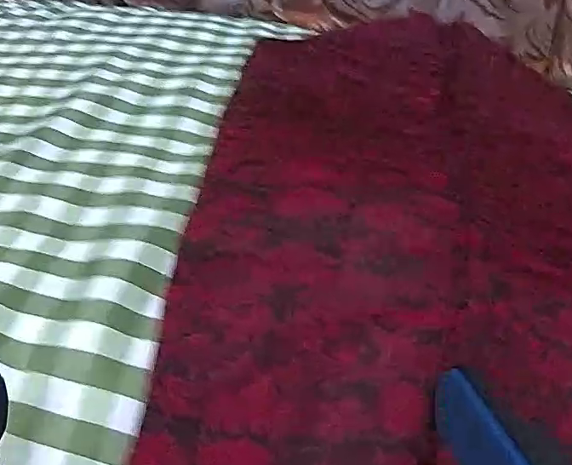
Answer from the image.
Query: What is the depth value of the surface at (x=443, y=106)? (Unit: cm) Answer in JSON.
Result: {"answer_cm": 37.4}
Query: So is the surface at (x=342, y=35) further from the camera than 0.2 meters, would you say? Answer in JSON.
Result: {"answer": true}
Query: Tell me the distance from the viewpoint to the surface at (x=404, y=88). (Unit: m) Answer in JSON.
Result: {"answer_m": 0.376}
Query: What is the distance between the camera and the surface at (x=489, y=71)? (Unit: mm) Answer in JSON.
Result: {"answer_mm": 438}
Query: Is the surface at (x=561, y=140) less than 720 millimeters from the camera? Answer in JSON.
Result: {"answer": true}
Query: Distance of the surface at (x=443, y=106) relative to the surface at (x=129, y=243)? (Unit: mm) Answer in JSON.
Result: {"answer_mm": 250}
